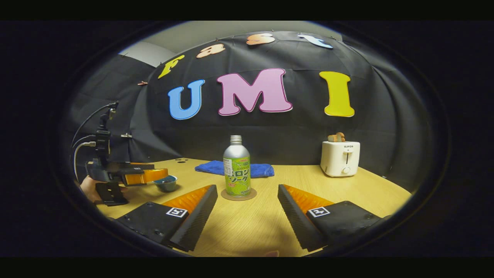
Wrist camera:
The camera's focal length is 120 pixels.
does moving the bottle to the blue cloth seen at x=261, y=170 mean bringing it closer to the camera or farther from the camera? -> Farther
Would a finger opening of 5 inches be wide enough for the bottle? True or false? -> True
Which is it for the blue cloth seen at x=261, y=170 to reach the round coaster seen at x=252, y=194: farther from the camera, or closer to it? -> Closer
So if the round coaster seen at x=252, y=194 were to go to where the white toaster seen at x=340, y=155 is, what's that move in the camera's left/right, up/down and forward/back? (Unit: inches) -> 12.6 inches right, 4.5 inches up and 1.0 inches forward
